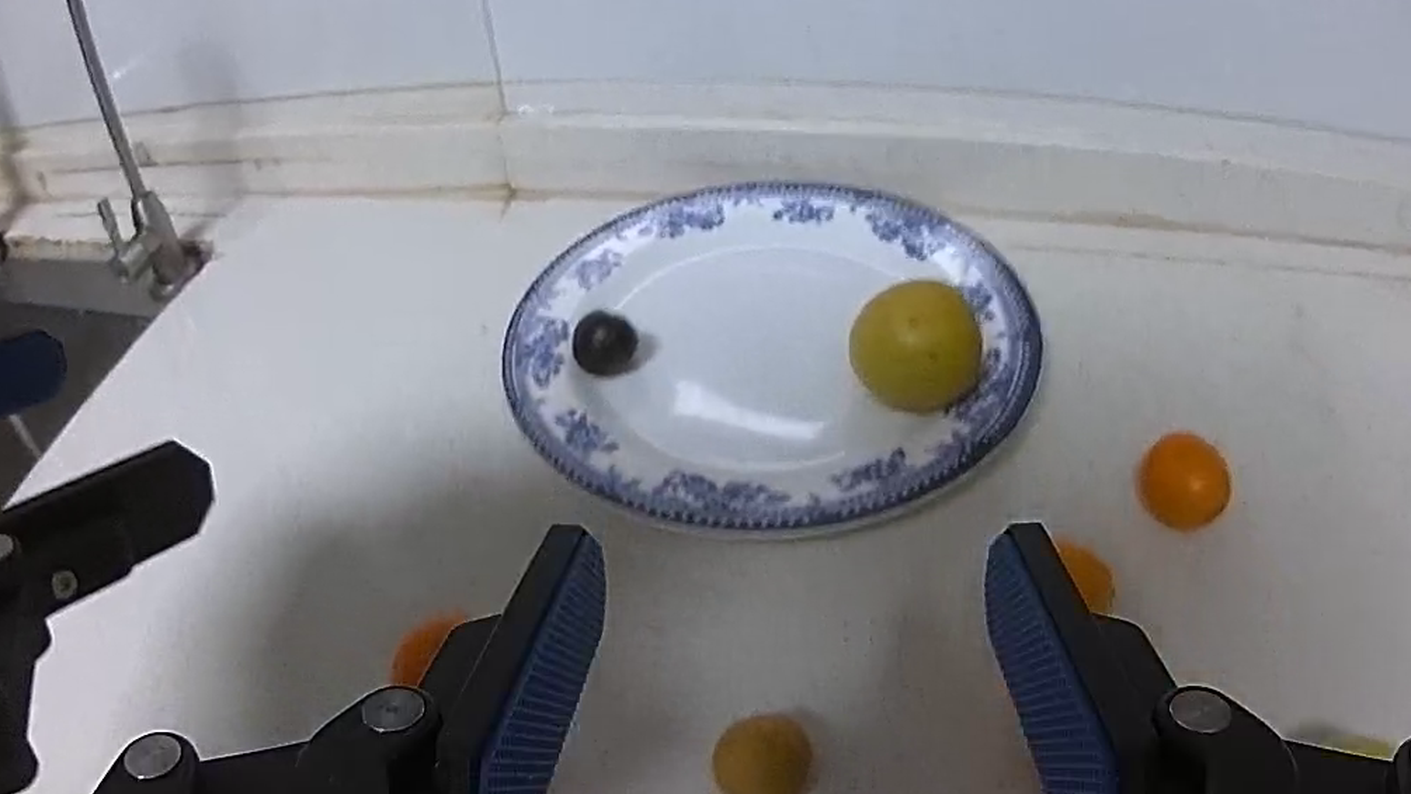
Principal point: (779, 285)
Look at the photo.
> Can you work out the 3D position of the faucet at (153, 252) relative to the camera? Please use x right, y down, z forward and give the numbers in cm.
(-38.6, -3.4, 41.6)
